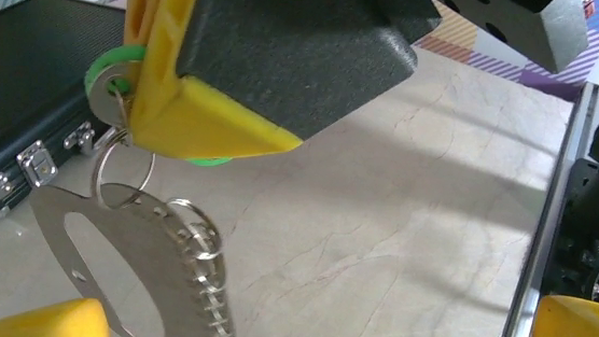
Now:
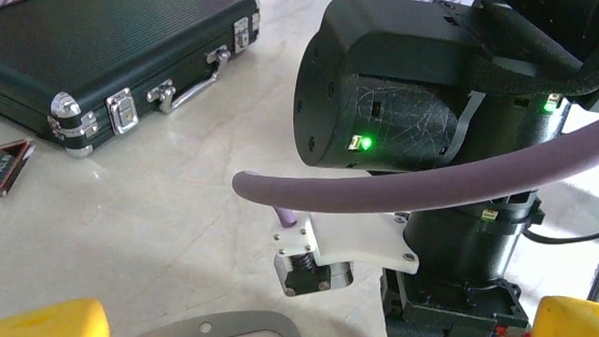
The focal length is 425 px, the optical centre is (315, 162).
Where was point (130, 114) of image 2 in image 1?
[47, 166]
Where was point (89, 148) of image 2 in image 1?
[6, 208]
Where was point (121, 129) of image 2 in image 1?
[38, 183]
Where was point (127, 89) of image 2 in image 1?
[39, 142]
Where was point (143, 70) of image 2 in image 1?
[55, 119]
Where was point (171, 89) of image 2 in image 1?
[90, 132]
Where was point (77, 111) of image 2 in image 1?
out of view
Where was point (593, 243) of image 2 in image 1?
[519, 230]
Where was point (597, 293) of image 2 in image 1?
[525, 280]
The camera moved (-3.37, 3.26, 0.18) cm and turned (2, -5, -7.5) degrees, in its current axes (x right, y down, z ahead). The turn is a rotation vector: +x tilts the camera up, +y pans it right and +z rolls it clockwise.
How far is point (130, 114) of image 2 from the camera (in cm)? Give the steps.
In image 1: (47, 166)
Lens distortion: small
With the camera's turn undone = (47, 166) rotated by (-2, 5, 7.5) degrees = (97, 149)
Shift in y = 149 - 114 = 35 px
Pixels from centre = 149 - 162 = -13 px
Depth = (focal length * move down - pixels from centre * move ahead) / shift = (425 * 3.26 - (-13) * 0.18) / 35 = (1385.5 - (-2.34)) / 35 = 1387.84 / 35 = 39.7 cm
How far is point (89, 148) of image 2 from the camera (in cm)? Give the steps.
In image 1: (6, 208)
Lens distortion: small
With the camera's turn undone = (6, 208) rotated by (-2, 5, 7.5) degrees = (55, 184)
Shift in y = 184 - 148 = 36 px
Pixels from centre = 184 - 162 = 22 px
Depth = (focal length * move down - pixels from centre * move ahead) / shift = (425 * 3.26 - 22 * 0.18) / 36 = (1385.5 - 3.96) / 36 = 1381.54 / 36 = 38.4 cm
